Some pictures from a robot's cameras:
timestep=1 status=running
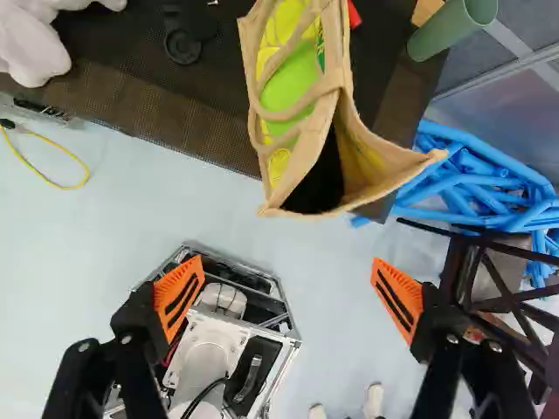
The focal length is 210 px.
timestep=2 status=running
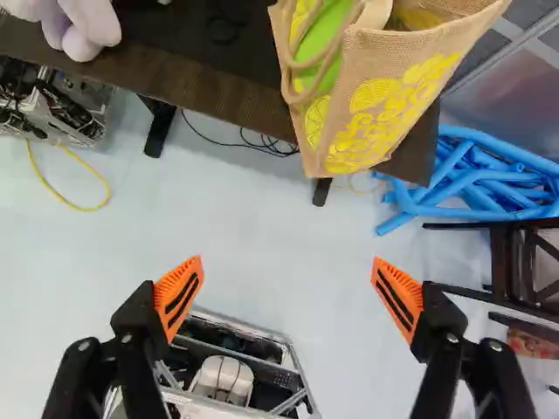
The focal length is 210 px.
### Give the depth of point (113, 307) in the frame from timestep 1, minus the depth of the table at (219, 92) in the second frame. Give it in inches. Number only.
24.8

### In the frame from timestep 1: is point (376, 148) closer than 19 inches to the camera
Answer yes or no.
Yes

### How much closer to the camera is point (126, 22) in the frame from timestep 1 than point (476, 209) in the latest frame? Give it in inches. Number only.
33.9

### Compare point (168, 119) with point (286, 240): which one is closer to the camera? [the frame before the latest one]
point (168, 119)

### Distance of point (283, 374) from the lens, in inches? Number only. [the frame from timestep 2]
29.4

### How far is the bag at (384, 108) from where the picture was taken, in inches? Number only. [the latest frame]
11.0

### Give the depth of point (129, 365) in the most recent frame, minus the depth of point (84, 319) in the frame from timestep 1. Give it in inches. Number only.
-39.1

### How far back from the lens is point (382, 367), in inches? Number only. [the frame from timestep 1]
59.0

